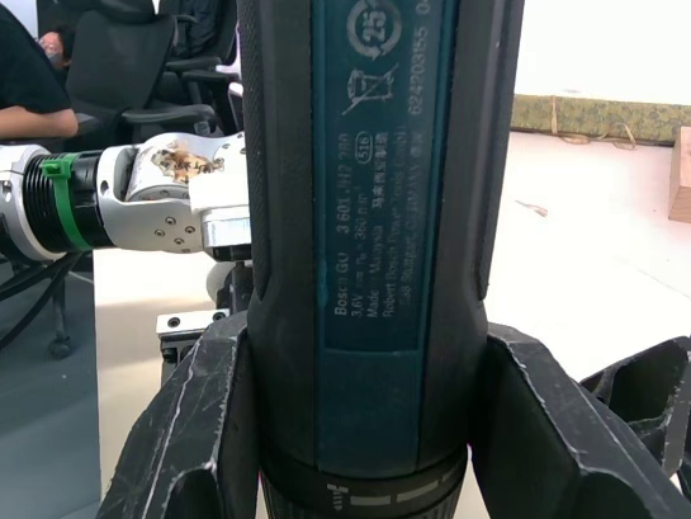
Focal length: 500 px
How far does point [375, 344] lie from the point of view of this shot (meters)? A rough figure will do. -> Somewhere near 0.07 m.
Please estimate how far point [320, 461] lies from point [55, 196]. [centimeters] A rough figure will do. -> About 23 cm apart.
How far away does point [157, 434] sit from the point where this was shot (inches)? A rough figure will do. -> 2 in from the camera.
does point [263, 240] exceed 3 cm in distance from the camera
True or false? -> True
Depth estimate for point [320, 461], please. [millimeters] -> It's roughly 73 mm from the lens.
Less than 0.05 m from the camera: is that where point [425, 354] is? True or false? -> False
